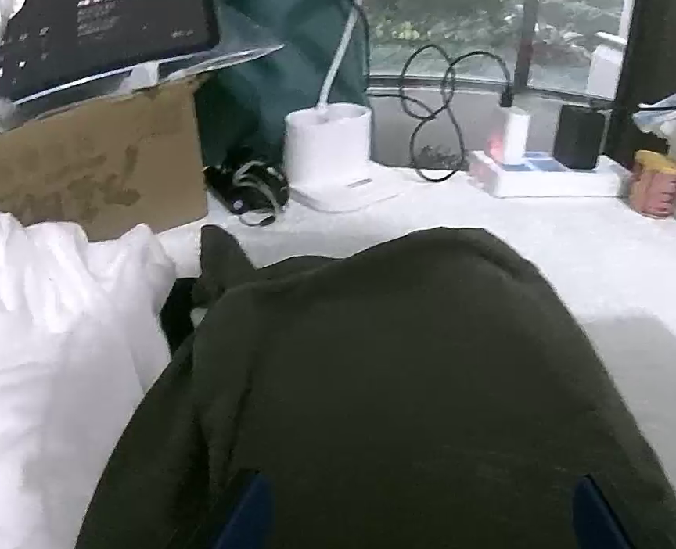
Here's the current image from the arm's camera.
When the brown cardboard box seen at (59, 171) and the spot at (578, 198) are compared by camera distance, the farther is the spot at (578, 198).
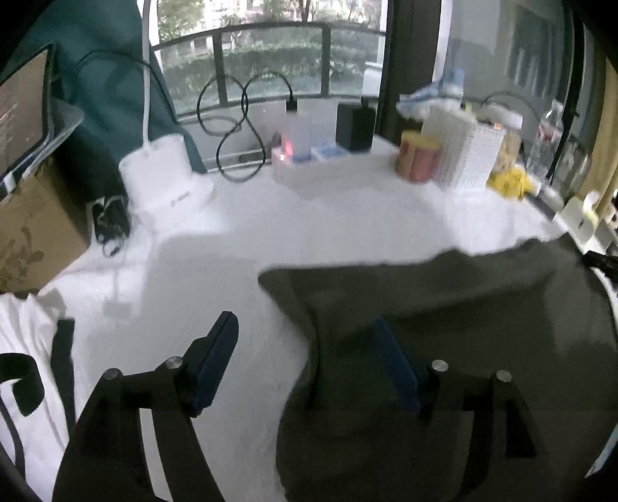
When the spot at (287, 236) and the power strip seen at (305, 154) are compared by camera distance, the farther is the power strip seen at (305, 154).
